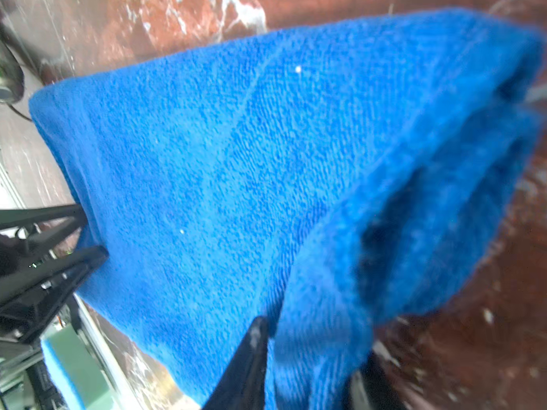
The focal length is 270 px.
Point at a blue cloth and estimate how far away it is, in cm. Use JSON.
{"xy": [293, 171], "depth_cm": 8.8}
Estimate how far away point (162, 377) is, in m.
0.223
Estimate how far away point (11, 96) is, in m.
0.235
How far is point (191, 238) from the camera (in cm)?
13.1
